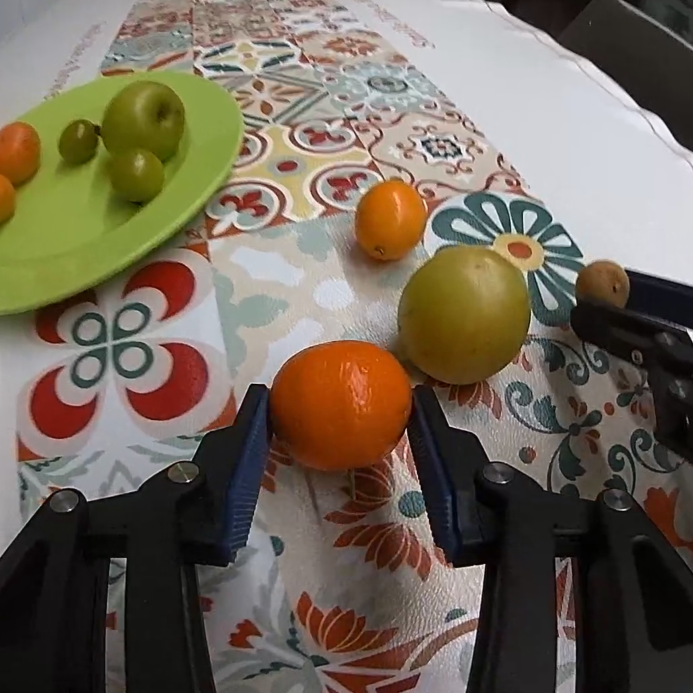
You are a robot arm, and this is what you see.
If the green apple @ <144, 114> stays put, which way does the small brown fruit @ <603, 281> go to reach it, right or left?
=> left
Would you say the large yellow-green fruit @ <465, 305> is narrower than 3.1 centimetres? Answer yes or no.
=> No
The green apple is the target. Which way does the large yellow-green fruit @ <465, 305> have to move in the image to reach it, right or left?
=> left
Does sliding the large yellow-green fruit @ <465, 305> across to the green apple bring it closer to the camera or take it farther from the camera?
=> farther
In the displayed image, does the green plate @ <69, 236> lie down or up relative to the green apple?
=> down
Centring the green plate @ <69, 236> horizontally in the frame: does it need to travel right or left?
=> right
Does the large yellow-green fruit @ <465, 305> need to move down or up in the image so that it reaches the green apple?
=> up
